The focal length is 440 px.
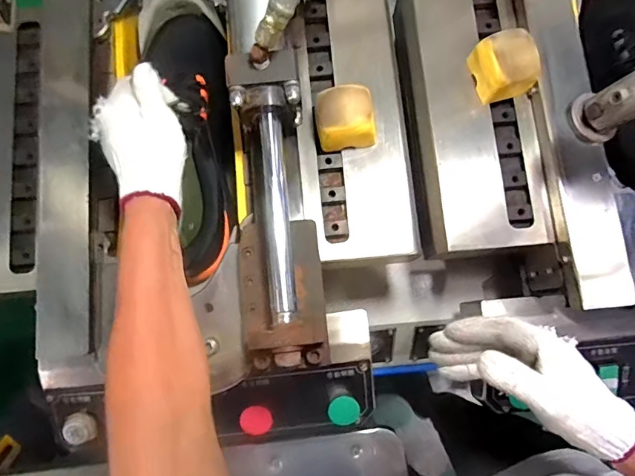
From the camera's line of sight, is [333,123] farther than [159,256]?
Yes

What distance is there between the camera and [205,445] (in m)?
0.338

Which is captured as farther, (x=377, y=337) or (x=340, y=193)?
(x=377, y=337)

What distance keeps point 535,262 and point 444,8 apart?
0.339 meters

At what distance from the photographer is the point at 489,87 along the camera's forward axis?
509 millimetres

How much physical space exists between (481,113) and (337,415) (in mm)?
408

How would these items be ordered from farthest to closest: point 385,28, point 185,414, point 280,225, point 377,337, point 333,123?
1. point 377,337
2. point 385,28
3. point 333,123
4. point 280,225
5. point 185,414

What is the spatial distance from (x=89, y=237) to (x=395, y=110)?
37.5cm

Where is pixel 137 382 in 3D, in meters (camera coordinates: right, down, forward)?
(-0.133, 0.107, 0.328)

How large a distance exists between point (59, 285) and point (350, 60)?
41.7 centimetres

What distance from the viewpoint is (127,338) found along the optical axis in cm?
34.2

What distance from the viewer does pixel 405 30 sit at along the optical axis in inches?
22.25

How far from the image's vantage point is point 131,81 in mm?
419

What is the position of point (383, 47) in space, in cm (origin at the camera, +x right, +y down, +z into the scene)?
(8.1, -23.2, 54.1)

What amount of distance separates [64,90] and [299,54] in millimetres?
277

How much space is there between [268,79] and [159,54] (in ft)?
0.722

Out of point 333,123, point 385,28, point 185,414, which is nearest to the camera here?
point 185,414

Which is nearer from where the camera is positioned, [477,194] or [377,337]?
[477,194]

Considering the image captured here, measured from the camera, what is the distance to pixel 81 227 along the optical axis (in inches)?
18.91

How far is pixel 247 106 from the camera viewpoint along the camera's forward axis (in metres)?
0.427

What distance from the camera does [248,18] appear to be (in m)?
0.441

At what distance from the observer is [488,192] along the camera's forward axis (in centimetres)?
50.6

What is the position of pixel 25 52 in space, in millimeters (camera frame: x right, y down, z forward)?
(-360, -229, 547)
